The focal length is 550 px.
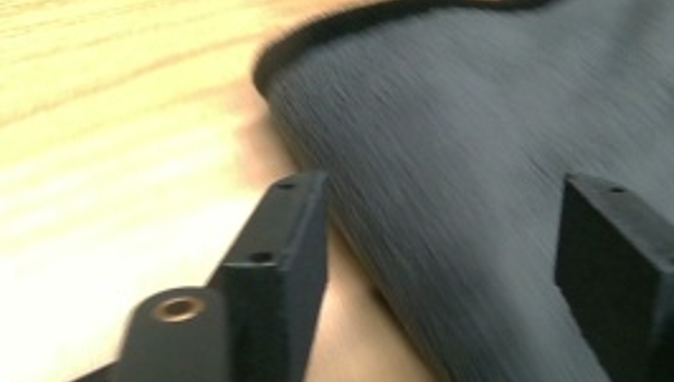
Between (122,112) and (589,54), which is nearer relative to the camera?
(122,112)

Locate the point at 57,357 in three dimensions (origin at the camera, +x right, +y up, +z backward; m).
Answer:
(-0.053, -0.032, -0.110)

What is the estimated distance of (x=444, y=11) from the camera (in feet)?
0.524

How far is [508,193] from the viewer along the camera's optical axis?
0.390ft

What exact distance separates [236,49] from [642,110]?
0.130m

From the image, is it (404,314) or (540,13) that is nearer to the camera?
(404,314)

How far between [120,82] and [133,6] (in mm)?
30

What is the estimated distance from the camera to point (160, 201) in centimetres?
13.2

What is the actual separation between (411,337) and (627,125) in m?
0.102

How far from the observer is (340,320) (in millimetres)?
124

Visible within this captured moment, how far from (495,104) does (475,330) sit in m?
0.063

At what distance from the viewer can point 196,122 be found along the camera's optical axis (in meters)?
0.146

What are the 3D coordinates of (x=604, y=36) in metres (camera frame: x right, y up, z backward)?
(0.096, 0.055, -0.188)

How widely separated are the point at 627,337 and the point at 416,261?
0.053 meters

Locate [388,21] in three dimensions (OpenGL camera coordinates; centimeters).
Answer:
(1.4, 4.6, -14.9)

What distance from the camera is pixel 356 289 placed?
5.07 inches

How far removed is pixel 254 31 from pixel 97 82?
0.154 feet

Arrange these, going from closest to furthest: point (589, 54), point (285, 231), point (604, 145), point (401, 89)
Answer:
1. point (285, 231)
2. point (401, 89)
3. point (604, 145)
4. point (589, 54)

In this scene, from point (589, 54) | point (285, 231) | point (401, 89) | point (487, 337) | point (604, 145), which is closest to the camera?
point (285, 231)

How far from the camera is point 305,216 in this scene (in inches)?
3.30

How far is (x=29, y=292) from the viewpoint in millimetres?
116

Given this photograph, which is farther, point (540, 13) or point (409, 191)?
point (540, 13)

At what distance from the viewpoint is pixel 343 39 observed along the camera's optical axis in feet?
0.473
